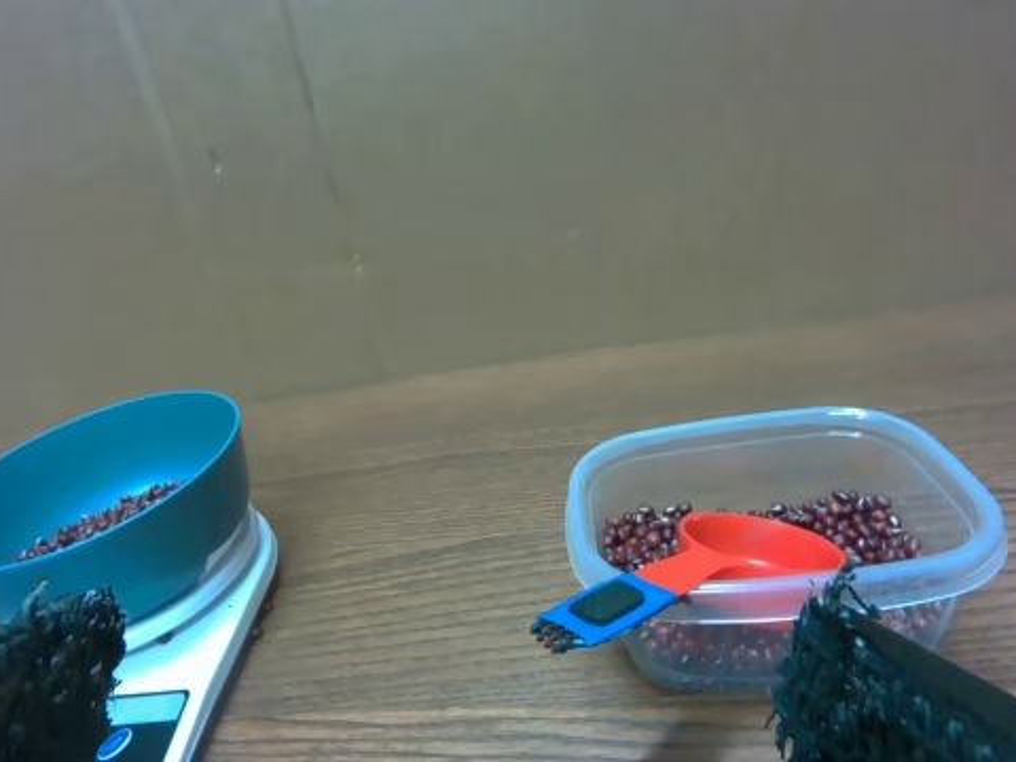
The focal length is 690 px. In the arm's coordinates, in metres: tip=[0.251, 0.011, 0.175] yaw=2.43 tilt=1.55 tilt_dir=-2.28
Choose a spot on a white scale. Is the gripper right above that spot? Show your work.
White scale: pixel (185, 644)
Where the gripper would land: below the picture
Gap right in the picture: about -0.177 m
Gap up in the picture: about 0.183 m
Picture right, in the arm's axes = (cos(yaw), sin(yaw)) = (cos(2.43), sin(2.43)) = (-0.757, 0.653)
Picture up, in the arm's axes = (-sin(yaw), cos(yaw)) = (-0.653, -0.757)
Move = gap right * picture right + gap up * picture up = -0.177 * (-0.757, 0.653) + 0.183 * (-0.653, -0.757) = (0.014, -0.254) m
Target = tip + move = (0.251, 0.011) + (0.014, -0.254) = (0.265, -0.243) m
Length of the move = sqrt(0.014^2 + (-0.254)^2) = 0.254 m
Lined up (within 0.02 m)? 0.254 >= 0.02, so no
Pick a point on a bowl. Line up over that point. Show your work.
Bowl: pixel (161, 437)
Where the gripper would land: below the picture
Gap right in the picture: about -0.222 m
Gap up in the picture: about 0.313 m
Picture right, in the arm's axes = (cos(yaw), sin(yaw)) = (cos(2.43), sin(2.43)) = (-0.757, 0.653)
Picture up, in the arm's axes = (-sin(yaw), cos(yaw)) = (-0.653, -0.757)
Move = gap right * picture right + gap up * picture up = -0.222 * (-0.757, 0.653) + 0.313 * (-0.653, -0.757) = (-0.036, -0.382) m
Target = tip + move = (0.251, 0.011) + (-0.036, -0.382) = (0.215, -0.371) m
Length of the move = sqrt((-0.036)^2 + (-0.382)^2) = 0.384 m
Already lined up (within 0.02 m)? 0.384 >= 0.02, so no
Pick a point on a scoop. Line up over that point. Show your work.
Scoop: pixel (741, 547)
Where the gripper would land: below the picture
Gap right in the picture: about 0.092 m
Gap up in the picture: about 0.154 m
Picture right, in the arm's axes = (cos(yaw), sin(yaw)) = (cos(2.43), sin(2.43)) = (-0.757, 0.653)
Picture up, in the arm's axes = (-sin(yaw), cos(yaw)) = (-0.653, -0.757)
Move = gap right * picture right + gap up * picture up = 0.092 * (-0.757, 0.653) + 0.154 * (-0.653, -0.757) = (-0.170, -0.057) m
Target = tip + move = (0.251, 0.011) + (-0.170, -0.057) = (0.081, -0.046) m
Length of the move = sqrt((-0.170)^2 + (-0.057)^2) = 0.179 m
Already lined up (within 0.02 m)? 0.179 >= 0.02, so no
